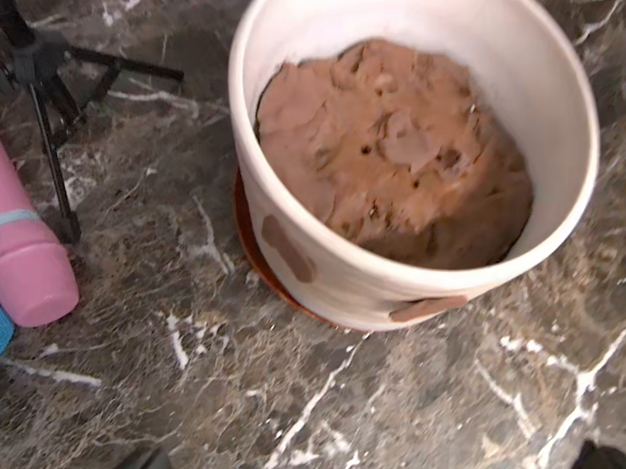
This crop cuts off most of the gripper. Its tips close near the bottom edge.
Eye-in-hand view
Prompt: Am I, at my fingertips, closer than 0.2m to the pink microphone near (24, 259)?
Response: no

